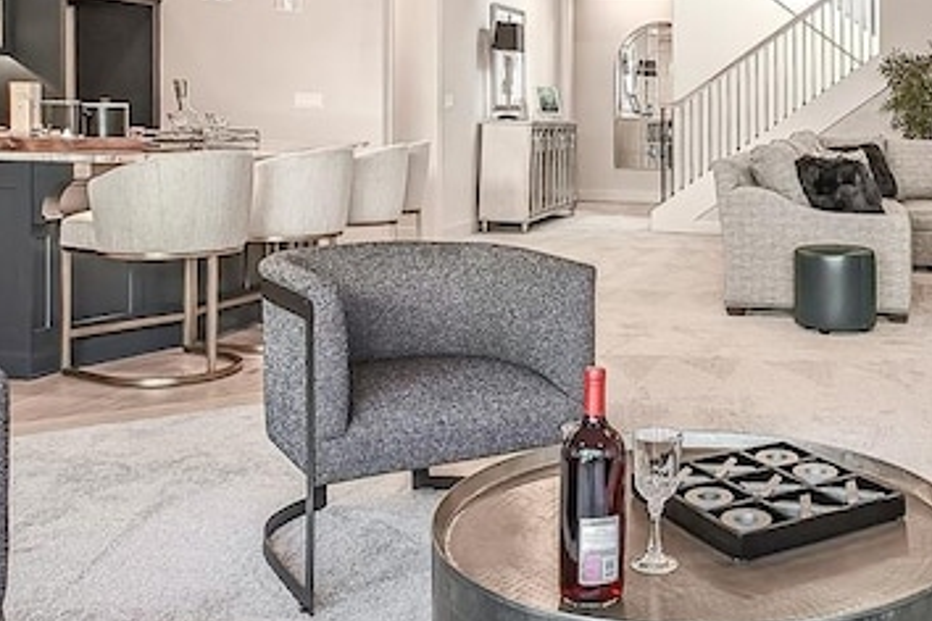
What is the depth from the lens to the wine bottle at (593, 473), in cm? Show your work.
Edge pixels: (597, 365), (590, 612)
True size across the view ~ 33.8 cm
Apparent size = sqrt((597 - 590)**2 + (612 - 365)**2) = 247 px
Focal length ~ 1150 px
Distance = focal length * true size / apparent size = 1150 * 33.8 / 247 = 157.4 cm
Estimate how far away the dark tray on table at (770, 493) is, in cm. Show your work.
Edge pixels: (668, 521), (886, 484)
True size across the view ~ 36.1 cm
Apparent size = sqrt((886 - 668)**2 + (521 - 484)**2) = 221 px
Distance = focal length * true size / apparent size = 1150 * 36.1 / 221 = 187.9 cm
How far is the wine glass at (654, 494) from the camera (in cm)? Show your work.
Edge pixels: (657, 428), (657, 576)
True size across the view ~ 22.6 cm
Apparent size = 576 - 428 = 148 px
Distance = focal length * true size / apparent size = 1150 * 22.6 / 148 = 175.6 cm
